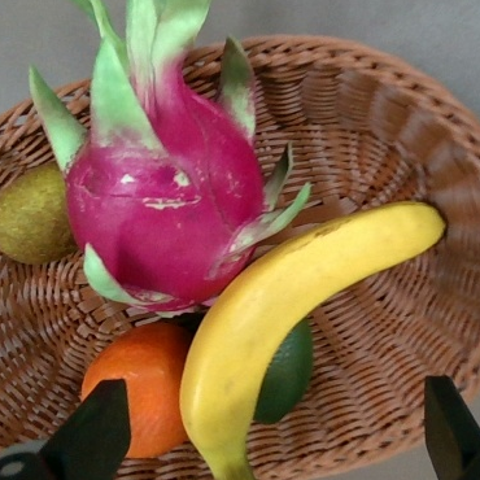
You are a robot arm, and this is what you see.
### If a detector's box slid from the banana at (276, 292) onto the green fruit at (26, 216) by mistake, did it slide left or right?
left

### If the camera were centred on the orange fruit at (147, 357) and should pan to centre the green fruit at (26, 216), which pan direction would be an error, left or right?
right

### If the gripper visits the orange fruit at (147, 357) and then comes home, is the outward part of the trip rightward as seen from the wrist camera?
no

